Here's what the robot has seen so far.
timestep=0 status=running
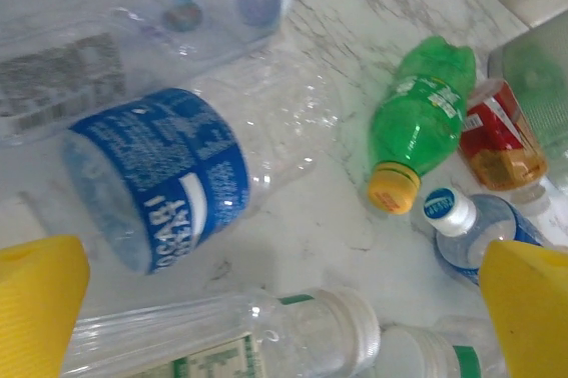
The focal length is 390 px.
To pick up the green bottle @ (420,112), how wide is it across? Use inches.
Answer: 2.4 inches
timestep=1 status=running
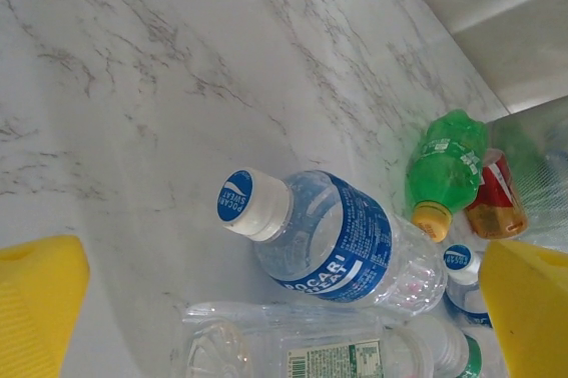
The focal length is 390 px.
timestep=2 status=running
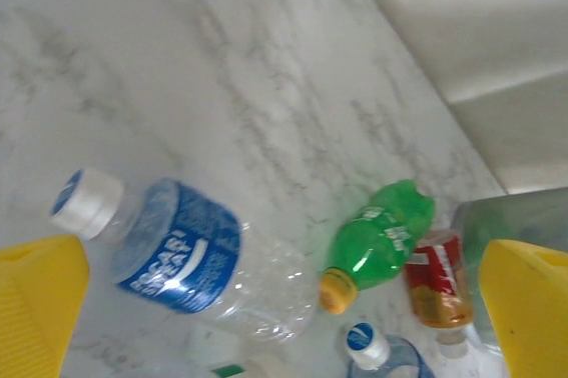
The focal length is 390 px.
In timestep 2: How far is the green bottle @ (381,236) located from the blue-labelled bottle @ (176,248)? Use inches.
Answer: 7.7 inches
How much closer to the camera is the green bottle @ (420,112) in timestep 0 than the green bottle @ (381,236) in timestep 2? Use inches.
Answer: 2.6 inches
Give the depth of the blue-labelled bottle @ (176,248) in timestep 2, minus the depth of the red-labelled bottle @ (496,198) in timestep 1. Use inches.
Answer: -9.6 inches
